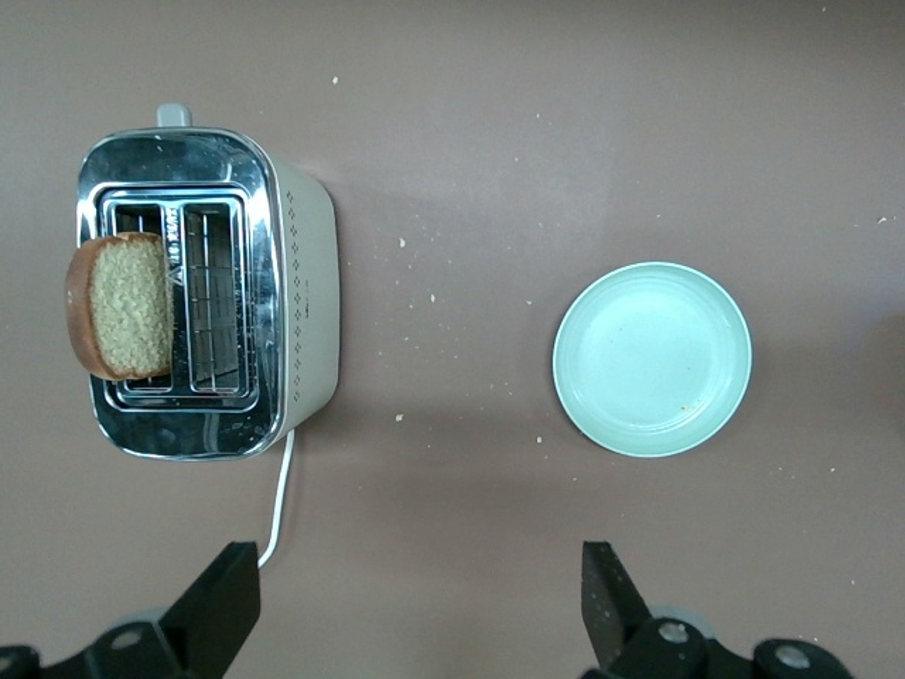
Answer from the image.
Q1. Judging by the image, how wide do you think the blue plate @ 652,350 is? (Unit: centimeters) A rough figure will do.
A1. My estimate is 20 cm.

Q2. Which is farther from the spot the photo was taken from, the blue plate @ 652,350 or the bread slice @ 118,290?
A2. Farther: the blue plate

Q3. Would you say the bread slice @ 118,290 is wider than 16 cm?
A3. No

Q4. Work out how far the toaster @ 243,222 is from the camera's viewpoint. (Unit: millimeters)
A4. Estimated at 391 mm.

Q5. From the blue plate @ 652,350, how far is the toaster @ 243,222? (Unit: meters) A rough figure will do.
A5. Looks like 0.40 m.

